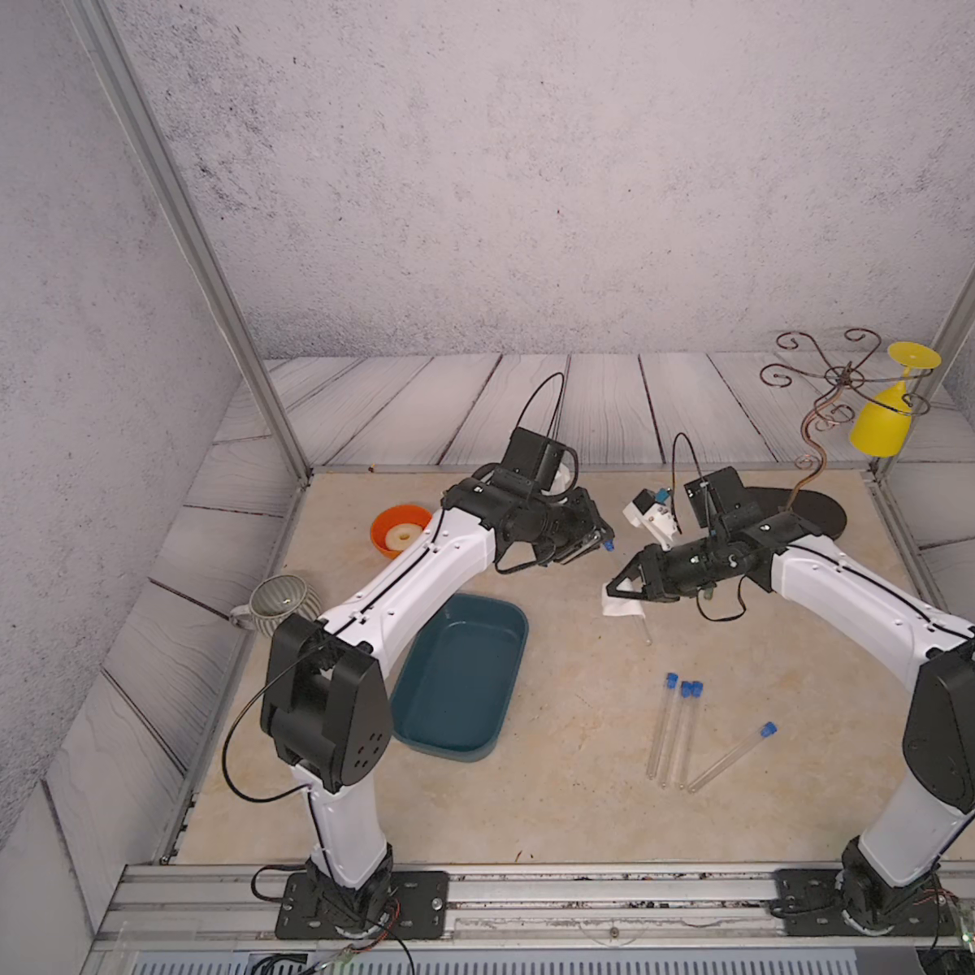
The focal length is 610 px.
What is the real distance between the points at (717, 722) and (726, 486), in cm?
39.7
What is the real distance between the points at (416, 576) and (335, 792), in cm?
18.9
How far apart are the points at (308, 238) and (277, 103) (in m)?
0.175
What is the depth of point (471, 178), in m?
0.861
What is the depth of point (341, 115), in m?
0.806
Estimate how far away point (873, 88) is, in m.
0.787
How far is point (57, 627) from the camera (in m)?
0.662
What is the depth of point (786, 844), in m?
0.796
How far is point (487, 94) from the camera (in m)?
0.788
